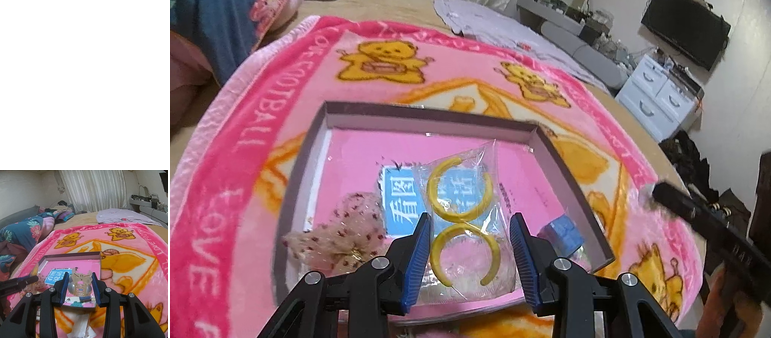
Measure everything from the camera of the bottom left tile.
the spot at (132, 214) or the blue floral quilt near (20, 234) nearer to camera The blue floral quilt near (20, 234)
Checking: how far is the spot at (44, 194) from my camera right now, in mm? ~1944 mm
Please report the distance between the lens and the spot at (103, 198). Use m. ~2.035 m
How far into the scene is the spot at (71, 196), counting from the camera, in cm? ~209.8 cm
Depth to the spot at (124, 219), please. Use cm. ~68.9 cm
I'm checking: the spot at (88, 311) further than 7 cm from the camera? Yes
